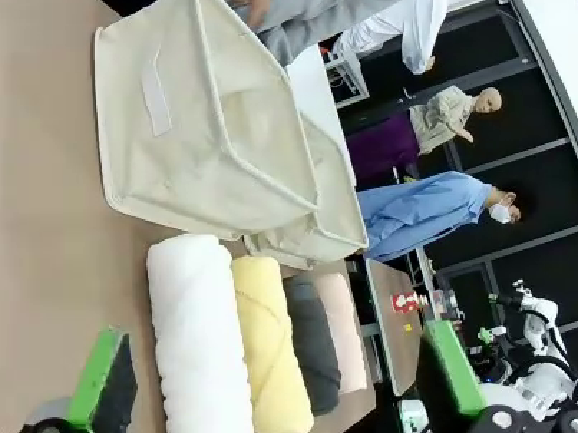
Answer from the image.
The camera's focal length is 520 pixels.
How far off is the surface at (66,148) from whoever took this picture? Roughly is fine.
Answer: 17 inches
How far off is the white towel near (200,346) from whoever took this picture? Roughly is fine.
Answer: 18 inches
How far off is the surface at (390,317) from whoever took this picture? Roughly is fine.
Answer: 86 inches
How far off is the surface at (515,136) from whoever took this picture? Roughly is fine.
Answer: 176 inches
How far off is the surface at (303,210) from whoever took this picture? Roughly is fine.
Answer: 26 inches
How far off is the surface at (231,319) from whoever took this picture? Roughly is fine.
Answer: 20 inches
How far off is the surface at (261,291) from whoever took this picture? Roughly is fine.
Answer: 24 inches
